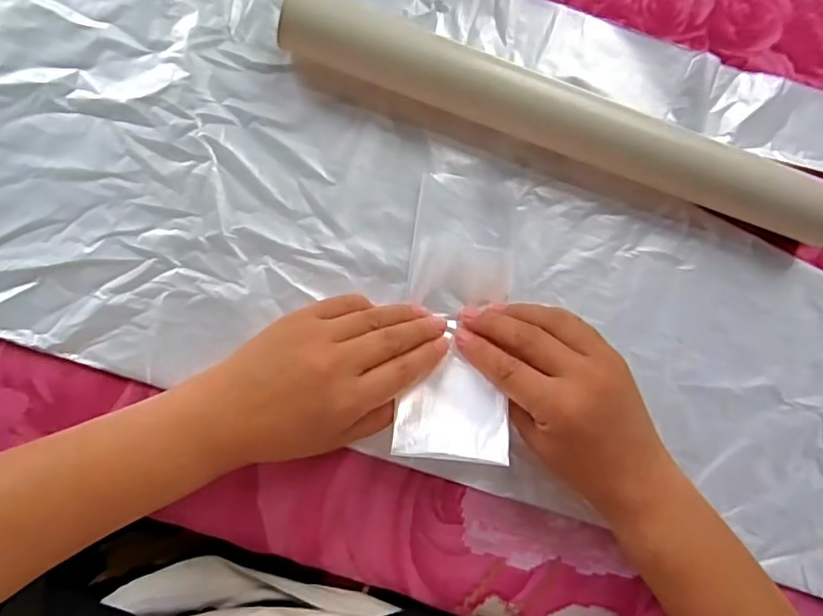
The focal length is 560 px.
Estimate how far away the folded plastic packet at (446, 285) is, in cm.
33.1
